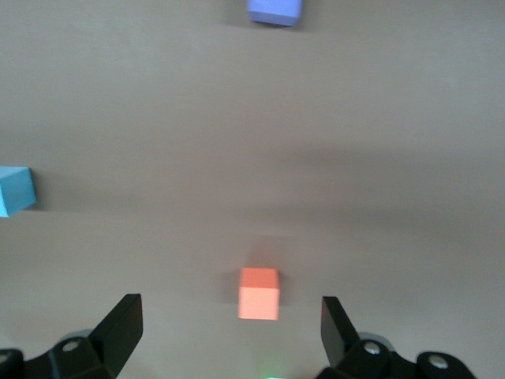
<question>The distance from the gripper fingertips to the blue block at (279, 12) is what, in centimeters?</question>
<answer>33.9</answer>
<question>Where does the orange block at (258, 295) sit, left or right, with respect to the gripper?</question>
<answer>right</answer>
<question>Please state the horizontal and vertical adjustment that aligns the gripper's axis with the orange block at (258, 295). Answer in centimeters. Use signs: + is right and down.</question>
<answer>(2.0, 15.0)</answer>
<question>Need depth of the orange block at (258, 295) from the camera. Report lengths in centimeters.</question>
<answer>49.9</answer>
